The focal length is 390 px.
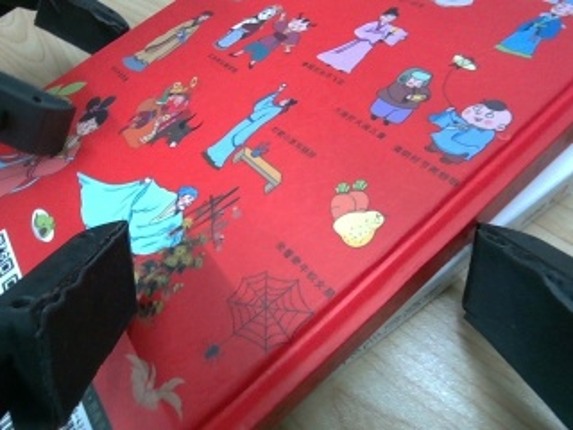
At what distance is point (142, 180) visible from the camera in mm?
109

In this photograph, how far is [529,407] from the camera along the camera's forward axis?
0.093 metres

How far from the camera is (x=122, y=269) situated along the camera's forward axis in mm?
79

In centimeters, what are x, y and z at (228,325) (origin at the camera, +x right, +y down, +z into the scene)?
(-1.3, 2.4, 8.4)

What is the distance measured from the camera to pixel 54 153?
13.7cm

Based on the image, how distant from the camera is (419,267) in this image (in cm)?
8.9

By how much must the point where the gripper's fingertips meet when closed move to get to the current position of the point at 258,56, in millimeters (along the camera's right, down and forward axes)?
(-13, -65, 31)

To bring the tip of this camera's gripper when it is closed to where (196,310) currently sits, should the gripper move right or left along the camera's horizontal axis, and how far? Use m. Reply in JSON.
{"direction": "left", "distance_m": 0.024}

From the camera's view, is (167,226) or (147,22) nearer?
(167,226)

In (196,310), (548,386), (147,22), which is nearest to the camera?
(548,386)

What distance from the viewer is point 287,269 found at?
8.2 centimetres

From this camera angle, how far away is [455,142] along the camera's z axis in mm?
98

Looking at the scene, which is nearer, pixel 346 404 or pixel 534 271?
pixel 534 271

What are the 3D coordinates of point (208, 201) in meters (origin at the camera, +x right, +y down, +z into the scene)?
(-0.022, -0.004, 0.111)

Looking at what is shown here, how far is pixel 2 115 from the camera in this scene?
0.120 meters

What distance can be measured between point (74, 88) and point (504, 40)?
159 millimetres

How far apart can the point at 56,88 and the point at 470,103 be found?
0.536 feet

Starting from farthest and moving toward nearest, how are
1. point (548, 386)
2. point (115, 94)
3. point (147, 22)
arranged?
point (147, 22) → point (115, 94) → point (548, 386)

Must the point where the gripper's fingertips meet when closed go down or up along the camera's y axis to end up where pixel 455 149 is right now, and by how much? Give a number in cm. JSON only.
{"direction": "up", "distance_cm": 2.3}

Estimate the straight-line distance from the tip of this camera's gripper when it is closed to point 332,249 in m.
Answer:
0.029

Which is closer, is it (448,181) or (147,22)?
(448,181)

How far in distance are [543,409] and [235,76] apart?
132mm

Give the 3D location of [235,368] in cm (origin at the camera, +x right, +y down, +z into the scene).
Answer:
(-1.1, 3.3, 8.3)

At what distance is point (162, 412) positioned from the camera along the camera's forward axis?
0.082m

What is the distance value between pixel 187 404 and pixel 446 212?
6.9 centimetres
